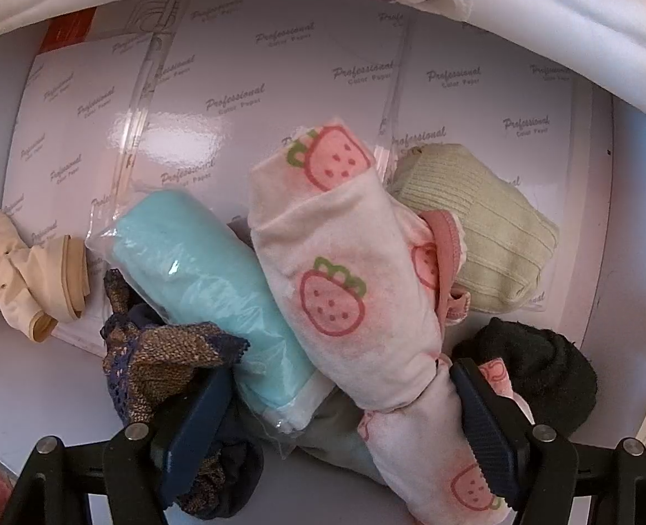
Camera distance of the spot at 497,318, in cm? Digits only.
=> 27.4
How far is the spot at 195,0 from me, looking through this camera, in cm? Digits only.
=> 26.4
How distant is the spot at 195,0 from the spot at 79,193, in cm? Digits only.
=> 23.7
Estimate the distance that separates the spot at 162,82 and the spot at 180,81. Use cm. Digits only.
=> 2.1
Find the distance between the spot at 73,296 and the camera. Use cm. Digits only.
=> 26.9
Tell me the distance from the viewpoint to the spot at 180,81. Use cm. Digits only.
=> 27.3
